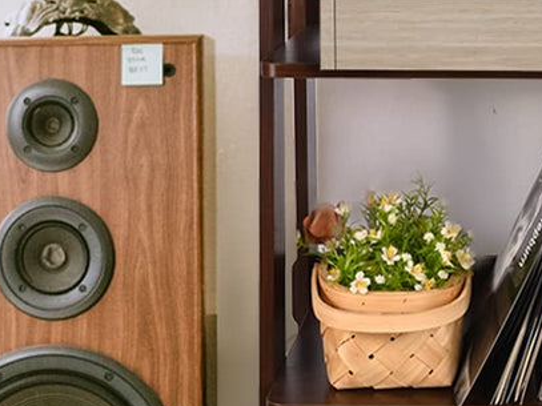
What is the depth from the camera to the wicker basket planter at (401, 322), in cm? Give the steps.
Edge pixels: (311, 302), (470, 302)
Actual span across the view ≈ 18.6 cm
Span in pixels = 470 - 311 = 159 px
Focal length ≈ 1670 px
Distance from the camera = focal length × actual span / span in pixels = 1670 × 18.6 / 159 = 195.4 cm
